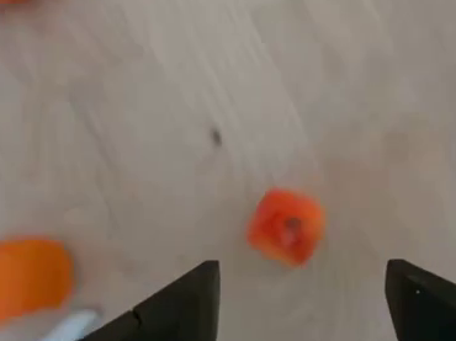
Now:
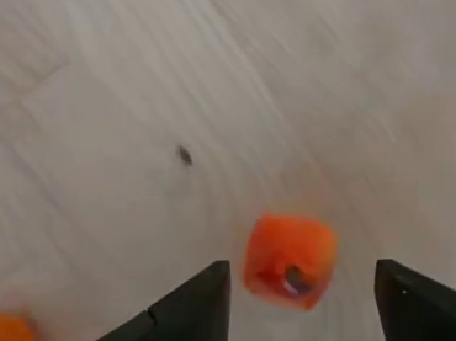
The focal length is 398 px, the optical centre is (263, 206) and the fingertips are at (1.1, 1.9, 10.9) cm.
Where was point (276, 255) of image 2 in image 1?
[278, 212]
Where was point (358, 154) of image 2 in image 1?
[350, 154]
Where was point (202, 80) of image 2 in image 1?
[239, 82]
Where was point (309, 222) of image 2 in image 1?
[307, 197]
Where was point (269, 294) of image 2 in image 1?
[267, 246]
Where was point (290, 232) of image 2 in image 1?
[290, 198]
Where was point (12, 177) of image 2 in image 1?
[80, 134]
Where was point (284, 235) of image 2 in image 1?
[285, 200]
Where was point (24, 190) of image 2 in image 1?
[85, 145]
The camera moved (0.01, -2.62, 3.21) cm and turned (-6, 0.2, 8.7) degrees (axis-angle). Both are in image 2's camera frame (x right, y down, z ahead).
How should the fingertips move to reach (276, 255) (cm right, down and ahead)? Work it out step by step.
Match in image 1: (278, 212)
Lens distortion: small
With the camera's turn undone = (278, 212) rotated by (6, -0.2, -8.7) degrees = (274, 168)
Shift in y = 168 - 255 = -87 px
Pixels from centre = 168 - 206 = -38 px
Depth = (focal length * move down - pixels from centre * move ahead) / shift = (398 * (-2.62) - (-38) * 3.21) / (-87) = (-1042.76 - (-121.98)) / (-87) = -920.78 / (-87) = 10.6 cm
Right of the camera = (x - centre x) * depth / focal length = (276 - 263) * 10.6 / 398 = 0.3 cm
Down from the camera = (y - centre y) * depth / focal length = (255 - 206) * 10.6 / 398 = 1.3 cm
Offset = (right, down, depth) - fingertips = (0.3, 1.3, 10.6) - (1.1, 1.9, 10.9) = (-0.8, -0.6, -0.3) cm
Between the fingers? yes
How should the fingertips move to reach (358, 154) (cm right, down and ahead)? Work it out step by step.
Match in image 1: (350, 154)
Lens distortion: small
With the camera's turn undone = (350, 154) rotated by (6, -0.2, -8.7) degrees = (338, 98)
Shift in y = 98 - 154 = -56 px
Pixels from centre = 98 - 206 = -108 px
Depth = (focal length * move down - pixels from centre * move ahead) / shift = (398 * (-2.62) - (-108) * 3.21) / (-56) = (-1042.76 - (-346.68)) / (-56) = -696.08 / (-56) = 12.4 cm
Right of the camera = (x - centre x) * depth / focal length = (358 - 263) * 12.4 / 398 = 3.0 cm
Down from the camera = (y - centre y) * depth / focal length = (154 - 206) * 12.4 / 398 = -1.6 cm
Offset = (right, down, depth) - fingertips = (3.0, -1.6, 12.4) - (1.1, 1.9, 10.9) = (1.9, -3.5, 1.5) cm
Between the fingers? no
